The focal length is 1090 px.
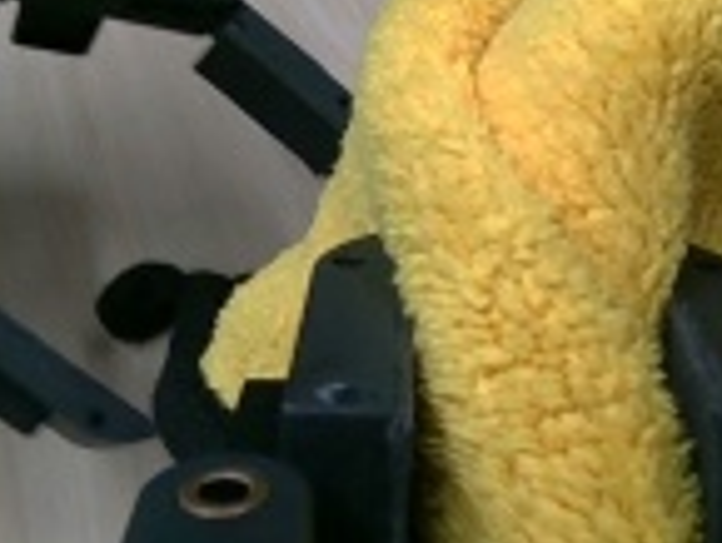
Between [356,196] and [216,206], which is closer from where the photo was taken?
[356,196]

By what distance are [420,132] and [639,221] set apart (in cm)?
2.0

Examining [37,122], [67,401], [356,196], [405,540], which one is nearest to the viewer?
[405,540]

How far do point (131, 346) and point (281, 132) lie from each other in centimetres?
6.2

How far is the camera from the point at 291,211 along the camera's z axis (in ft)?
0.908

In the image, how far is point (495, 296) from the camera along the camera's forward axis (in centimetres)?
8.4

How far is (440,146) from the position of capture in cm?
9.0

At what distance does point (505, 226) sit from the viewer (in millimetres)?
86

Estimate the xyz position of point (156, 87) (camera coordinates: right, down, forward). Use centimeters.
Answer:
(-5.9, -5.4, 31.7)

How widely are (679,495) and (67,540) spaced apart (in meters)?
0.173

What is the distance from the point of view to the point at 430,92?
92mm

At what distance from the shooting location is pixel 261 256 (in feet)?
0.882

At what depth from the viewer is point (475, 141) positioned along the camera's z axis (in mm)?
89

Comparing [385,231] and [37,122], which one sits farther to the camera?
[37,122]

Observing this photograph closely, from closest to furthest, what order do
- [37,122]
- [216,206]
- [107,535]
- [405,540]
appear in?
[405,540] < [107,535] < [216,206] < [37,122]

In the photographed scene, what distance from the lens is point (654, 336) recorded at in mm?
87

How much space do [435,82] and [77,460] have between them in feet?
0.561

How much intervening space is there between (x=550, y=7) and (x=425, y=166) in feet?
0.058

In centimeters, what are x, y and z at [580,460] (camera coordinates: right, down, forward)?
(1.6, 1.4, 8.0)

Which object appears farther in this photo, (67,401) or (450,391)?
(67,401)

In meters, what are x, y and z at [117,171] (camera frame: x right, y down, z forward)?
(-0.066, -0.027, 0.296)

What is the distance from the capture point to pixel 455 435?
0.083 metres
